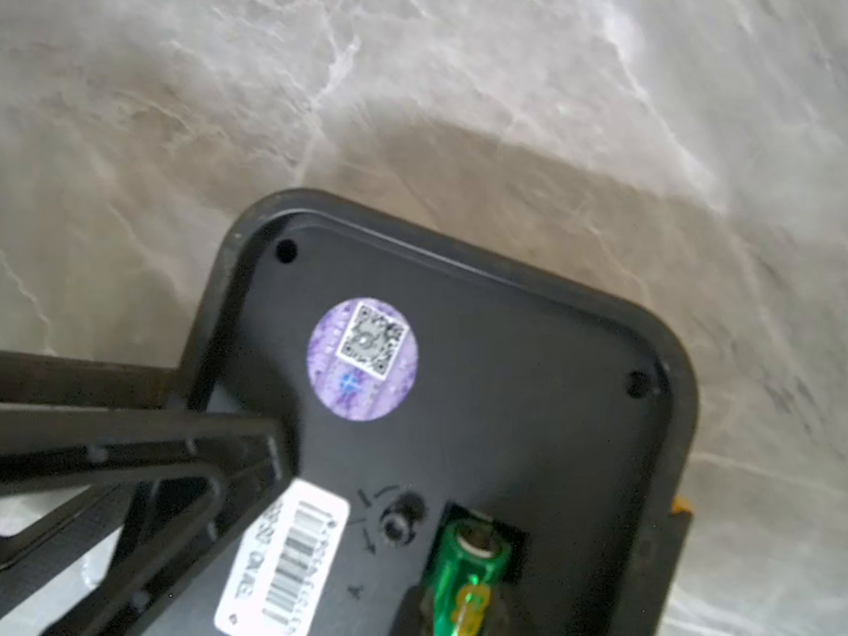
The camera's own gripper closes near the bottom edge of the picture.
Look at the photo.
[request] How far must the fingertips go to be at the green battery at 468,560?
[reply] 0.9 centimetres
